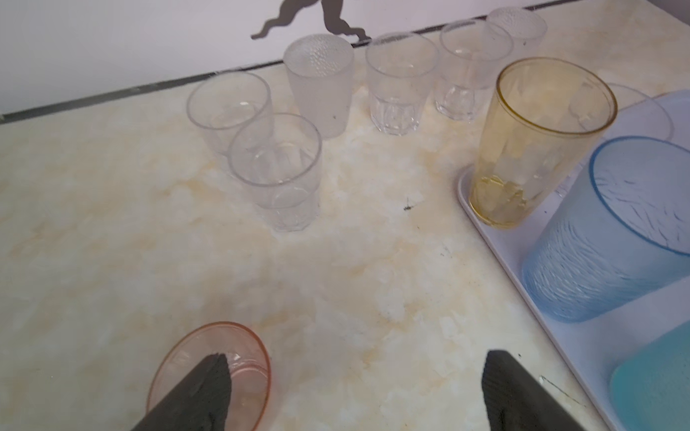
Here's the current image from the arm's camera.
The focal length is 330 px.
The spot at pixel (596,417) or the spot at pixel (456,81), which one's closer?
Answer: That would be the spot at pixel (596,417).
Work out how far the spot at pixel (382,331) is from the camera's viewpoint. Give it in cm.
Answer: About 30.1 cm from the camera.
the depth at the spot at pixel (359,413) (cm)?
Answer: Around 27.2 cm.
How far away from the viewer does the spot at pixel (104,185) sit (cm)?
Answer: Somewhere near 39.9 cm.
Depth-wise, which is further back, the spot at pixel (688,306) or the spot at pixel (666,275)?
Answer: It's the spot at pixel (688,306).
